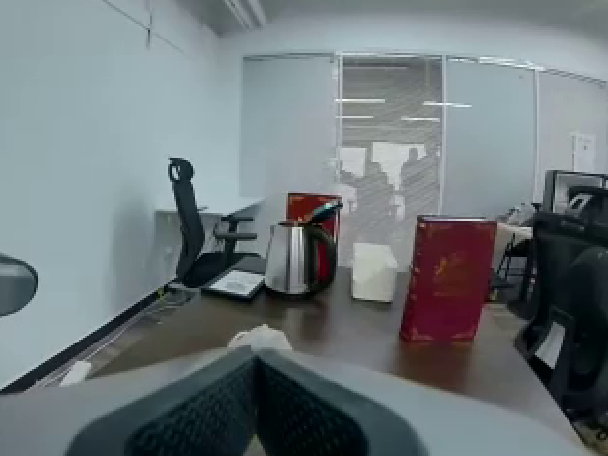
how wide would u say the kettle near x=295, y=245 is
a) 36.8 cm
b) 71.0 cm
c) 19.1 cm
c
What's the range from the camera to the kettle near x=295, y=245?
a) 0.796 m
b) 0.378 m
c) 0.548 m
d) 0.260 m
a
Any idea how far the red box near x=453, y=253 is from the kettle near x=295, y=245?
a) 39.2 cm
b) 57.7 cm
a
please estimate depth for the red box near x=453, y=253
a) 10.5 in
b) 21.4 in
b
